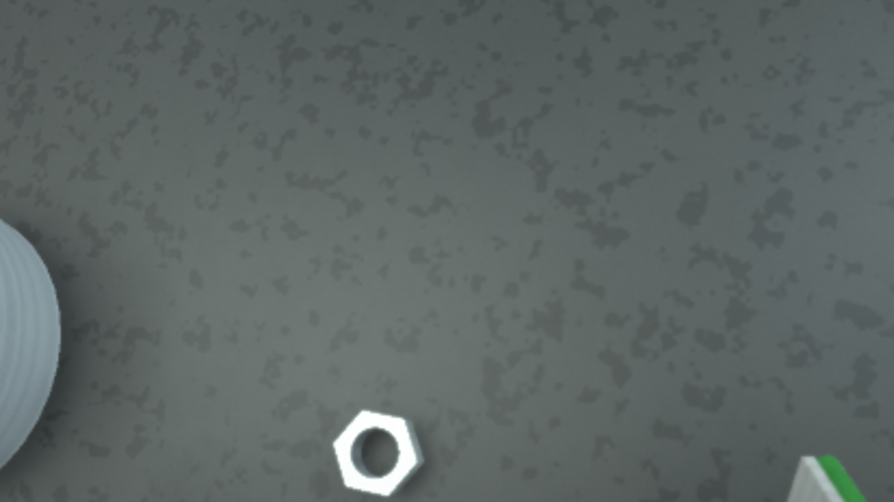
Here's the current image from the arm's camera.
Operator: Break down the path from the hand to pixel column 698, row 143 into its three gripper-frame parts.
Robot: Shift 57 millimeters to the right, 26 millimeters up and 60 millimeters forward.
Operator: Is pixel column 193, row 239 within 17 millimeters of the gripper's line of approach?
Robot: nope
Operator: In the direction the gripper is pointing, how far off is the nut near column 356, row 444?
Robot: 31 millimeters forward.
